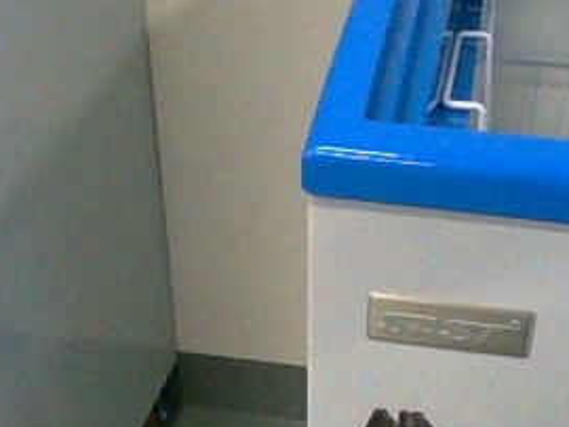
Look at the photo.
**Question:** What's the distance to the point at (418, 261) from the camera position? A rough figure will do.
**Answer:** About 0.35 metres.

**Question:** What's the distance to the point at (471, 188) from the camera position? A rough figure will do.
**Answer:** About 0.32 metres.

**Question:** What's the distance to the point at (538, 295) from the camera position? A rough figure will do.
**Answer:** About 0.34 metres.

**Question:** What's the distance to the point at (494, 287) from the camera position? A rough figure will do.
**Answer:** About 0.35 metres.

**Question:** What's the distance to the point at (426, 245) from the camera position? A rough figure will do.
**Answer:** About 0.34 metres.

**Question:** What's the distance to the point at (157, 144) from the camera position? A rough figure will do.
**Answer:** About 1.05 metres.

